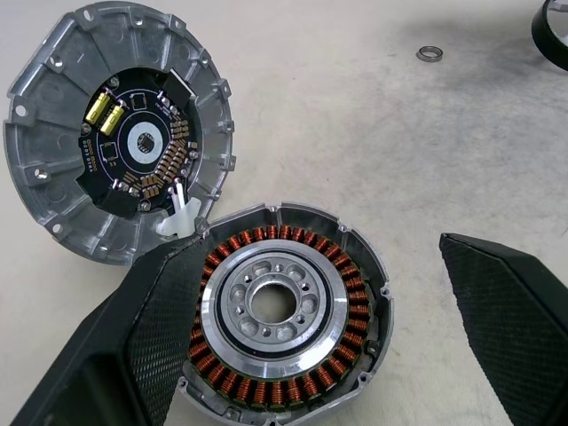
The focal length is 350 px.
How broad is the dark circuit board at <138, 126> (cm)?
about 5.1 cm
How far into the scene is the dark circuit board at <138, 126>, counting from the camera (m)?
about 0.141 m
